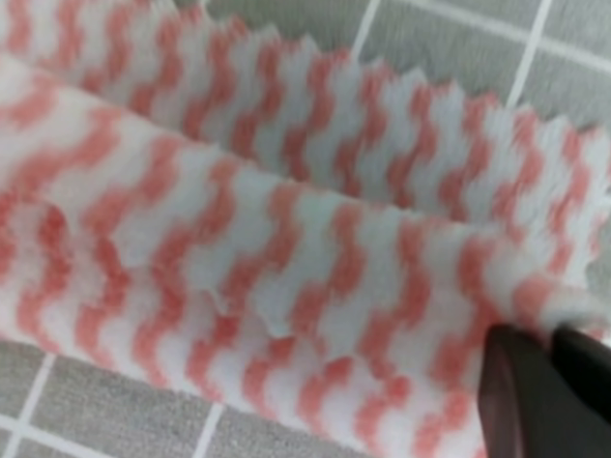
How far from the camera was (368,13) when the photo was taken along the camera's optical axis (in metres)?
0.188

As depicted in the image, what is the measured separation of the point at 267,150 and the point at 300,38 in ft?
0.115

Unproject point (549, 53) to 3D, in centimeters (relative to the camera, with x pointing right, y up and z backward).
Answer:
(7.6, 5.5, -18.8)

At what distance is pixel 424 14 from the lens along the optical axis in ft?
0.621

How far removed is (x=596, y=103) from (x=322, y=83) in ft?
0.275

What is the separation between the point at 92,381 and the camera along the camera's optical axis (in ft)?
0.535

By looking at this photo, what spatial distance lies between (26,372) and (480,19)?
17.2 cm

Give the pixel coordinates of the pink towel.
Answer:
(288, 239)

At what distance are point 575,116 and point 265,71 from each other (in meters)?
0.095

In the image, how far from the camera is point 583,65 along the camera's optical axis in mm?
187

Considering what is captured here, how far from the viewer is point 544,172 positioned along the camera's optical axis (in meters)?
0.174

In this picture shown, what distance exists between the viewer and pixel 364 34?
185 millimetres

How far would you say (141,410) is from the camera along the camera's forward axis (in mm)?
162

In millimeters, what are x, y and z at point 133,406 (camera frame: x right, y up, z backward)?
(-48, -49, -162)

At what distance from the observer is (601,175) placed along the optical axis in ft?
0.574
